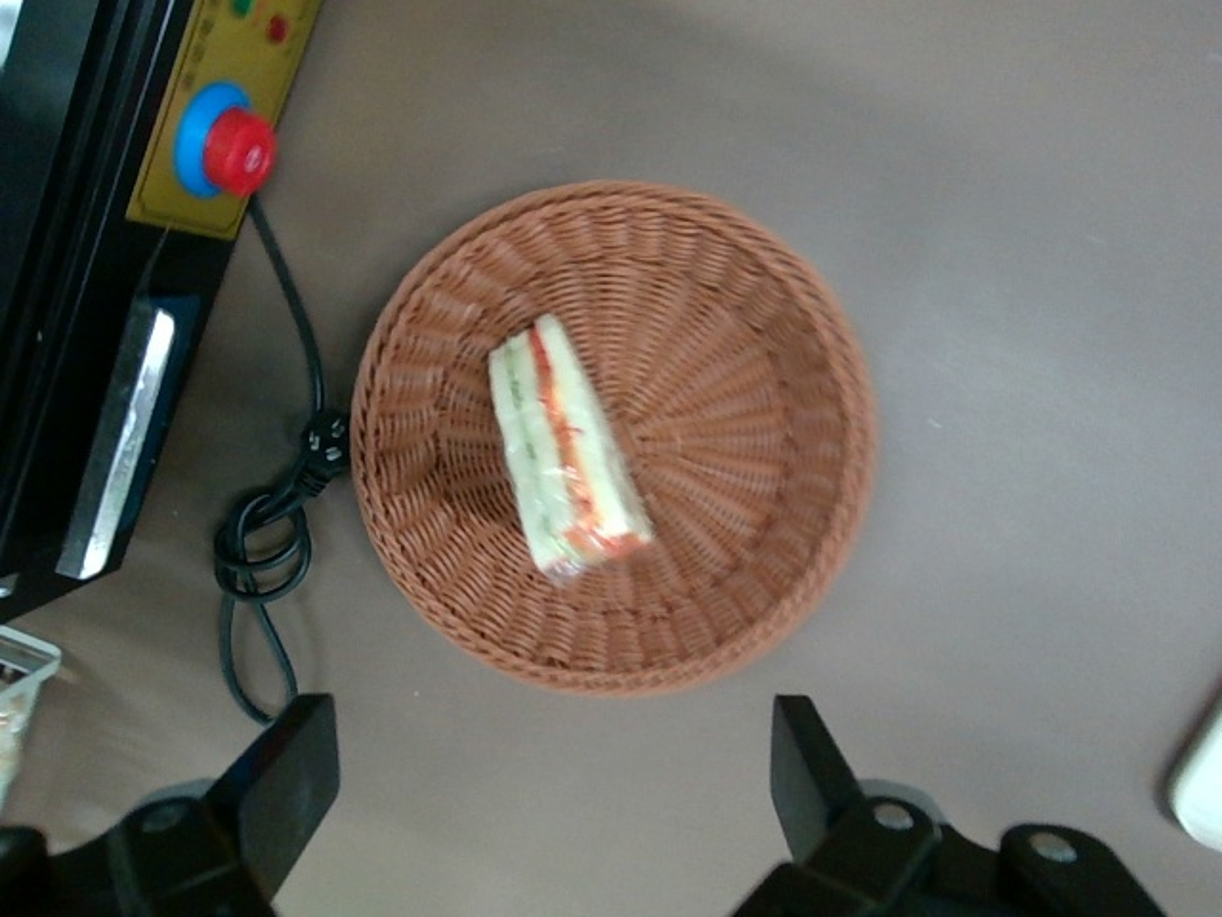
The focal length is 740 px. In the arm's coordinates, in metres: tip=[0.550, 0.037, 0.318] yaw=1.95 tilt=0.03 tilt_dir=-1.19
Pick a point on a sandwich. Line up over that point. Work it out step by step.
Sandwich: pixel (564, 469)
Where the gripper would land: (601, 513)
Offset right in the image ≈ -0.019 m
Offset up in the image ≈ 0.018 m
Image right, in the arm's axes = (cos(yaw), sin(yaw)) = (cos(1.95), sin(1.95)) = (-0.370, 0.929)
Image up, in the arm's axes = (-sin(yaw), cos(yaw)) = (-0.929, -0.370)
Move = offset right × image right + offset up × image up = -0.019 × (-0.370, 0.929) + 0.018 × (-0.929, -0.370) = (-0.010, -0.024) m
Target = tip + move = (0.550, 0.037) + (-0.010, -0.024) = (0.540, 0.013) m
Length of the move = √((-0.010)² + (-0.024)²) = 0.026 m
Lined up to begin with (within 0.02 m)? 0.026 ≥ 0.02, so no
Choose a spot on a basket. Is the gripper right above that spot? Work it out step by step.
Basket: pixel (764, 383)
Where the gripper would land: (601, 513)
Offset right in the image ≈ 0.094 m
Offset up in the image ≈ 0.055 m
Image right, in the arm's axes = (cos(yaw), sin(yaw)) = (cos(1.95), sin(1.95)) = (-0.370, 0.929)
Image up, in the arm's axes = (-sin(yaw), cos(yaw)) = (-0.929, -0.370)
Move = offset right × image right + offset up × image up = 0.094 × (-0.370, 0.929) + 0.055 × (-0.929, -0.370) = (-0.086, 0.067) m
Target = tip + move = (0.550, 0.037) + (-0.086, 0.067) = (0.464, 0.104) m
Length of the move = √((-0.086)² + 0.067²) = 0.109 m
Lined up (within 0.02 m)? 0.109 ≥ 0.02, so no
